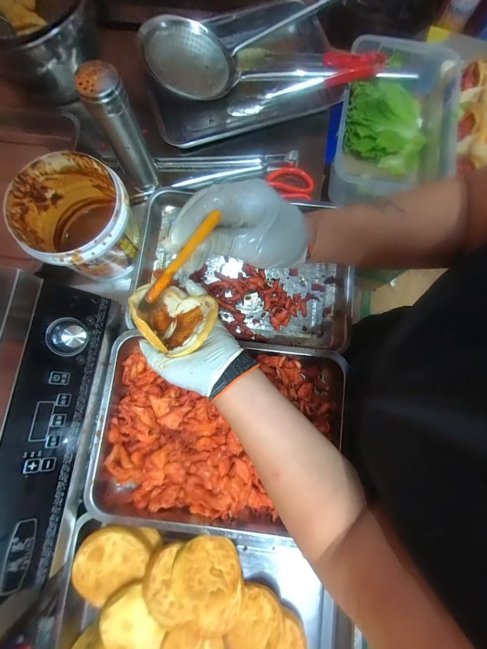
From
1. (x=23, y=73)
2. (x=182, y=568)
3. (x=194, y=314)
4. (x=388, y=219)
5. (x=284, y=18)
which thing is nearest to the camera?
(x=388, y=219)

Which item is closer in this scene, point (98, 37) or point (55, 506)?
point (55, 506)

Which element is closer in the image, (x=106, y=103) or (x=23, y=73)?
(x=106, y=103)

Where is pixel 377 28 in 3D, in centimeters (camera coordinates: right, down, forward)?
(62.4, -138.1, 137.6)

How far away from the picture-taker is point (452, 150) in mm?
656

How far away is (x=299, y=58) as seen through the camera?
0.60 m

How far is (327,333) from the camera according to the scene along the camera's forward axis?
54.2 cm

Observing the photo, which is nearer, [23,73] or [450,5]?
[23,73]

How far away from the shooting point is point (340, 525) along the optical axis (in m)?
0.26

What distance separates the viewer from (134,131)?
48.9cm

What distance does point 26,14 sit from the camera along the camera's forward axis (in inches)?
20.99

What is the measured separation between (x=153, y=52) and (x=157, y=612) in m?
0.94

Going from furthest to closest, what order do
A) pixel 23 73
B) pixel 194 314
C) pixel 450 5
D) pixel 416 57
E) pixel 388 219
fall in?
pixel 450 5
pixel 416 57
pixel 23 73
pixel 194 314
pixel 388 219

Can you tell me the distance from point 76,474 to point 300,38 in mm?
972

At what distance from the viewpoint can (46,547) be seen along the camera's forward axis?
0.41m

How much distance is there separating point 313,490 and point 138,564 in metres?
0.35

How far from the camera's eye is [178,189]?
0.57 meters

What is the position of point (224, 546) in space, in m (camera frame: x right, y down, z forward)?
(-0.030, 0.348, 0.462)

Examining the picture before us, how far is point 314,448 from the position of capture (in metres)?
0.30

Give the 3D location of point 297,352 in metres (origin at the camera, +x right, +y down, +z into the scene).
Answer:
(0.090, 0.047, 0.487)

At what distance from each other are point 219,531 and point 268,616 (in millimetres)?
148

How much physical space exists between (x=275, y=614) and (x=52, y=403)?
45.6cm

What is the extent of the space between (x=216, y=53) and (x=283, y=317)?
581mm
